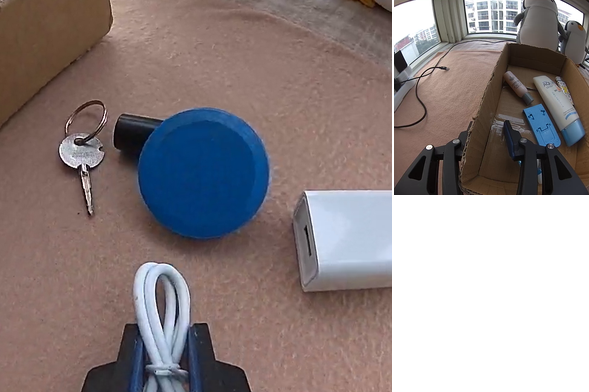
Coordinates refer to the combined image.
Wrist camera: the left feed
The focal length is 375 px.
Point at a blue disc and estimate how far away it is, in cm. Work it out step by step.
Pixel: (202, 179)
Edge pixels: (138, 180), (269, 166)
Apparent size = sqrt((269 - 138)**2 + (180 - 166)**2) = 132 px
Physical size ~ 4.8 cm
Depth = focal length * physical size / apparent size = 375 * 4.8 / 132 = 13.6 cm
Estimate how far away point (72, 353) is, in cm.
13.1
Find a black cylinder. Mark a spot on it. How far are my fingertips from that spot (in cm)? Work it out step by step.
Where the fingertips would meet: at (168, 341), depth ~ 12.9 cm
Black cylinder: at (133, 132), depth ~ 15.4 cm
Forward = object depth - fingertip depth = 15.4 - 12.9 = 2.5 cm
Right of the fingertips ~ -1.5 cm
Down from the fingertips ~ -8.2 cm
Distance = sqrt(forward**2 + right**2 + down**2) = sqrt(2.5**2 + (-1.5)**2 + (-8.2)**2) = 8.7 cm
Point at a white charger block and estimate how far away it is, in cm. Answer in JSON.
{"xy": [359, 240], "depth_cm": 11.8}
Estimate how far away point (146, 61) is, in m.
0.194
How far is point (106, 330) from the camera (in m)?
0.134
